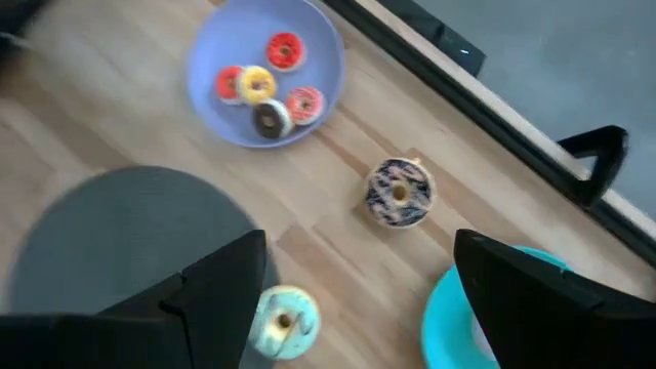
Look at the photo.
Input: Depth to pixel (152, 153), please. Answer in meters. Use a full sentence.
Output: Pixel (152, 153) sits 0.44 m from the camera.
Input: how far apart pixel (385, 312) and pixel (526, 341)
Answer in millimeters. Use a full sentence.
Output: The distance of pixel (385, 312) from pixel (526, 341) is about 350 mm.
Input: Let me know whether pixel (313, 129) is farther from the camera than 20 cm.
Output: yes
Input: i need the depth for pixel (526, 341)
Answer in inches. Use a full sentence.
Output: The camera sees pixel (526, 341) at a depth of 3 in.
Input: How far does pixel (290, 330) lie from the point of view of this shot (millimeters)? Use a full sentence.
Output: Pixel (290, 330) appears at a camera distance of 383 mm.
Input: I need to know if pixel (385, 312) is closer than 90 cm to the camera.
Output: yes
